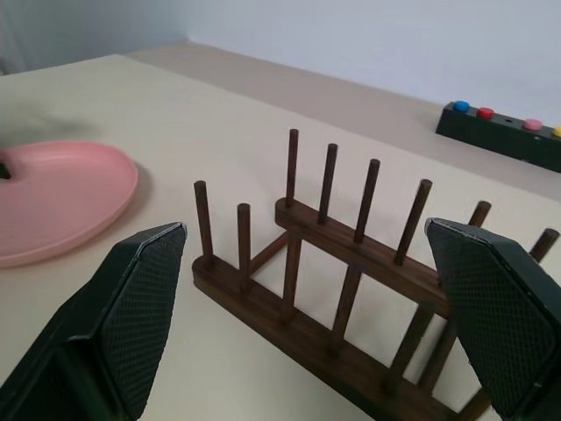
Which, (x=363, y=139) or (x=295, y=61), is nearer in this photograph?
(x=363, y=139)

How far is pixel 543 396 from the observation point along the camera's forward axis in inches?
2.41

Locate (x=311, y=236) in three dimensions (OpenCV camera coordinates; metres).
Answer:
(0.031, 0.023, 0.305)

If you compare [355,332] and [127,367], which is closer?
[127,367]

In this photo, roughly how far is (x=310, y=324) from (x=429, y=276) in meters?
0.102

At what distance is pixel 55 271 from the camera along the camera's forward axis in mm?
268

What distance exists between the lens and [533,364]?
0.061 meters

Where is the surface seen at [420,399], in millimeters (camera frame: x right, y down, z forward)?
(83, 109, 196)

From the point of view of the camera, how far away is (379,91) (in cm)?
63.6

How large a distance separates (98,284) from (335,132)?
1.500 ft

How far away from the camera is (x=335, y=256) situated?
0.295m

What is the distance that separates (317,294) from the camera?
0.268 m

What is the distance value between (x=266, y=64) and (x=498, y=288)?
745mm

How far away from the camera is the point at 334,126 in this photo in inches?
19.91

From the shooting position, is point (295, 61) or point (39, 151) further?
point (295, 61)

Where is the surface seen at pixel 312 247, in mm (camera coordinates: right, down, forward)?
(32, 33, 304)

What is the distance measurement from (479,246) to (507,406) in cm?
3.2

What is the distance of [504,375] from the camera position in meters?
0.068

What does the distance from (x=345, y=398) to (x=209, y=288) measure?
119 mm

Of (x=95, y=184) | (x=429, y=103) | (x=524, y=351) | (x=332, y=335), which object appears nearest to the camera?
(x=524, y=351)

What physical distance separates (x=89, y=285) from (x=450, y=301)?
0.085 metres

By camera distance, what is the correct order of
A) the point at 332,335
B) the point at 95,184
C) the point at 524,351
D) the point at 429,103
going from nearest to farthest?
the point at 524,351 → the point at 332,335 → the point at 95,184 → the point at 429,103

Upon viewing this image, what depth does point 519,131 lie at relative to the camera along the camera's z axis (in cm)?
44.2
